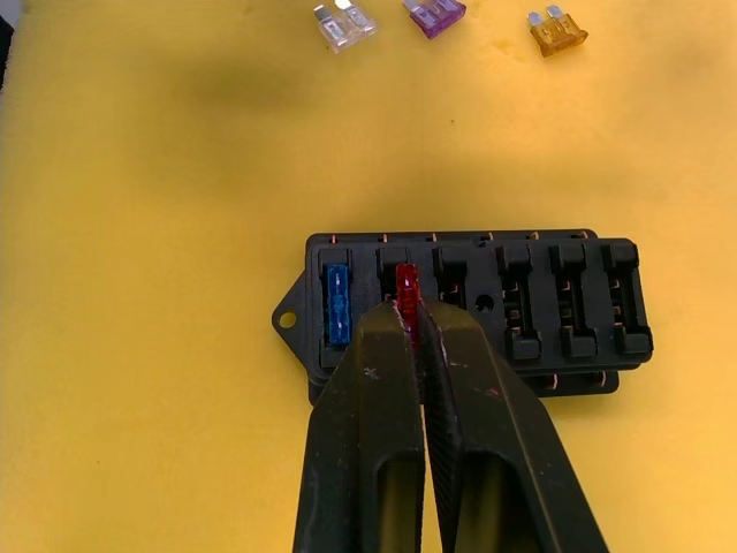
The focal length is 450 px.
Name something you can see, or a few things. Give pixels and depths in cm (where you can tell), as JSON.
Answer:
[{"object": "blue fuse", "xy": [336, 305], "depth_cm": 11.7}, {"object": "loose fuses", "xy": [434, 13]}, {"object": "red fuse", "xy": [404, 286], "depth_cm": 11.4}]

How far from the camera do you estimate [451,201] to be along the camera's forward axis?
0.151 metres

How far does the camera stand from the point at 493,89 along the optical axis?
0.164 m

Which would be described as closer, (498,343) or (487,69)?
(498,343)

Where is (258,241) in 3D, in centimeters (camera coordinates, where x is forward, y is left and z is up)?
(13.8, 3.4, 0.9)

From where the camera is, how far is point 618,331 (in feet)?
0.387

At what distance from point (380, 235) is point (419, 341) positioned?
53mm

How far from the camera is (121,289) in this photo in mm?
132

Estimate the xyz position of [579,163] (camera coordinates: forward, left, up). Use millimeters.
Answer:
(159, -74, 38)

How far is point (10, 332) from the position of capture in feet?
0.414

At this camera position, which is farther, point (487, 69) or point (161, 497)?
point (487, 69)

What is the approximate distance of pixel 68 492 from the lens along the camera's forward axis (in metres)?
0.118

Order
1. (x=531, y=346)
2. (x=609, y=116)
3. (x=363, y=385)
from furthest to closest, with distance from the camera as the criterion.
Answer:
1. (x=609, y=116)
2. (x=531, y=346)
3. (x=363, y=385)

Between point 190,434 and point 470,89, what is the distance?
0.145 meters

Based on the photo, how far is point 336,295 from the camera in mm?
117

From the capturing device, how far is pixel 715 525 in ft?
0.431

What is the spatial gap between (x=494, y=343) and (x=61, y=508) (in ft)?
0.398

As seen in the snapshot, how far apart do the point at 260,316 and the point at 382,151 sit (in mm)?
67
